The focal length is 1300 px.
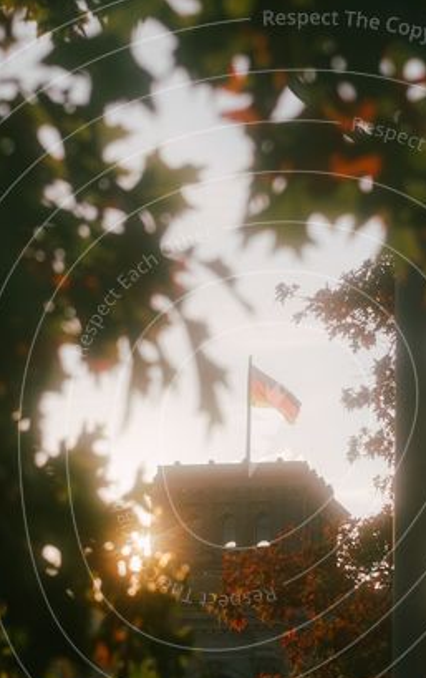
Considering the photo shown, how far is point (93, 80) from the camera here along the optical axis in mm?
5158

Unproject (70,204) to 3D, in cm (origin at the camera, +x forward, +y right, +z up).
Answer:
(542, -58, 54)

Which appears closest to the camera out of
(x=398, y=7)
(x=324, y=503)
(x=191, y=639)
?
(x=398, y=7)

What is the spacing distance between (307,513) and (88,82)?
11.4m

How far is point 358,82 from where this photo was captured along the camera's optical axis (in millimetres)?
4772

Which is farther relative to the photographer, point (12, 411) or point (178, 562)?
point (178, 562)

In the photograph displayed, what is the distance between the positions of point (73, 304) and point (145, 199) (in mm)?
555

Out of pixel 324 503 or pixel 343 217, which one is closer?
pixel 343 217

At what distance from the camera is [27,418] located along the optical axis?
5.06 m

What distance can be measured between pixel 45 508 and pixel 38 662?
27.7 inches

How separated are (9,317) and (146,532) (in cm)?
142

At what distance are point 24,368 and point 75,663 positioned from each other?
1.33 metres

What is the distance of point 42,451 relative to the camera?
5.20m

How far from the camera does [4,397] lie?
4860mm

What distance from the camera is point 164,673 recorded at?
224 inches

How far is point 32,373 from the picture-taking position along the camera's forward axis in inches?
197

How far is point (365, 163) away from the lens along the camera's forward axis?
15.3ft

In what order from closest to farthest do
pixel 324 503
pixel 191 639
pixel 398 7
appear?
1. pixel 398 7
2. pixel 191 639
3. pixel 324 503

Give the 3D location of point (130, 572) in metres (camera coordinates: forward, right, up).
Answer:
(5.58, -0.36, -1.01)

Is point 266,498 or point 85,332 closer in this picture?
point 85,332

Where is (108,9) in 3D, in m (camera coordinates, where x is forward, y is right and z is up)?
(5.46, -0.42, 1.33)

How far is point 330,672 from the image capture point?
45.5ft

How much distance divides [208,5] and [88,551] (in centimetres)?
221
